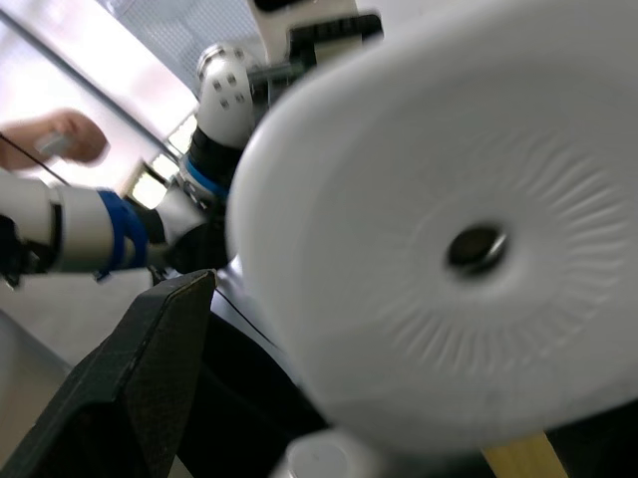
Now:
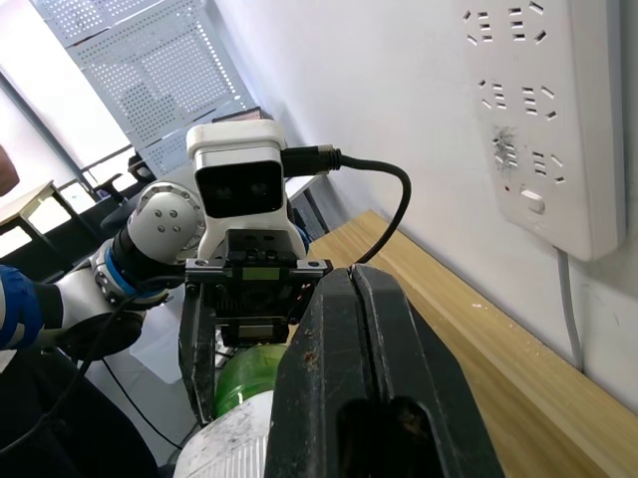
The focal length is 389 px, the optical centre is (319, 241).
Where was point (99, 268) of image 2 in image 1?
[183, 177]
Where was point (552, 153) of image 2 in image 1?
out of view
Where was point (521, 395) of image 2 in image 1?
out of view
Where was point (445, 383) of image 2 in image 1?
on the gripper
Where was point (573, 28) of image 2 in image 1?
out of view
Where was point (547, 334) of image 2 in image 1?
out of view
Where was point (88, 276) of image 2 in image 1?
[178, 192]
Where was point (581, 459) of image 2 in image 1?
out of view
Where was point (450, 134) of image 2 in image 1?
out of view
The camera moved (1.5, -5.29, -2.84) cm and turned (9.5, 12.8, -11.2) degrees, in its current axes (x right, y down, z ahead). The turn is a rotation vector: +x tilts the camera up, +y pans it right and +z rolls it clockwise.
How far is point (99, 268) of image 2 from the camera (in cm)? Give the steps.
Match in image 1: (183, 177)
Lens distortion: small
With the camera's turn undone = (183, 177) rotated by (-9.5, -12.8, 11.2) degrees = (90, 202)
Parallax in y = 202 − 268 = -66 px
Pixels from centre = 202 − 241 = -39 px
Depth = (focal length × move down − pixels from centre × move ahead) ÷ parallax = (389 × (-5.29) − (-39) × (-2.84)) ÷ (-66) = (-2057.81 − 110.76) ÷ (-66) = -2168.57 ÷ (-66) = 32.9 cm
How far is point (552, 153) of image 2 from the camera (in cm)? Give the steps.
Match in image 1: out of view, so can't triangulate
Depth by eye ≈ 22.3 cm
